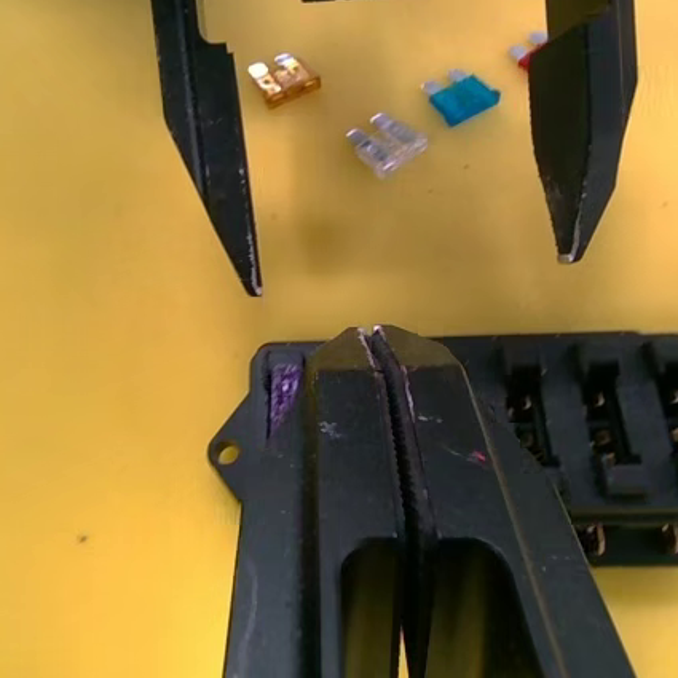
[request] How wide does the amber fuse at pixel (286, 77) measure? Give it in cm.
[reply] 1.7 cm.
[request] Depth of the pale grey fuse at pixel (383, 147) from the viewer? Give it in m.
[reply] 0.183 m.
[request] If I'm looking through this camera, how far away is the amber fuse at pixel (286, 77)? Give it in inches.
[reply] 7.5 in.
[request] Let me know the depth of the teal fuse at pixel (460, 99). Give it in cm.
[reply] 18.8 cm.
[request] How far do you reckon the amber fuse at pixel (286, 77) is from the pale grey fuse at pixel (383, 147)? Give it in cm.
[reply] 3.8 cm.
